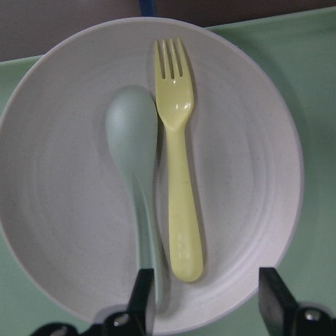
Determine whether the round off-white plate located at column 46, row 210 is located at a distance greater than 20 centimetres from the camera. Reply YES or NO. YES.
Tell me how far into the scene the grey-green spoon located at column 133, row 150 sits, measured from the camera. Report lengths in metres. Around 0.216 metres.
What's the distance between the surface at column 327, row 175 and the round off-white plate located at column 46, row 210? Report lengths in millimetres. Around 197 millimetres.
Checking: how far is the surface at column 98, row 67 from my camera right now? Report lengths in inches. Around 8.7 inches.
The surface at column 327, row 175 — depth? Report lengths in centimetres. Around 21.5 centimetres.
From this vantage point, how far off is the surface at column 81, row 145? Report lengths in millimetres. Around 234 millimetres.
